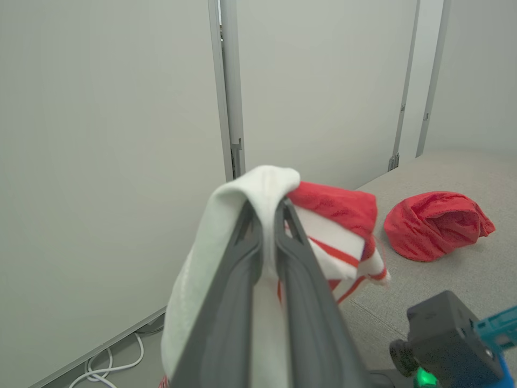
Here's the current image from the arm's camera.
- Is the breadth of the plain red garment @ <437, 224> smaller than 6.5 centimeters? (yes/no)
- no
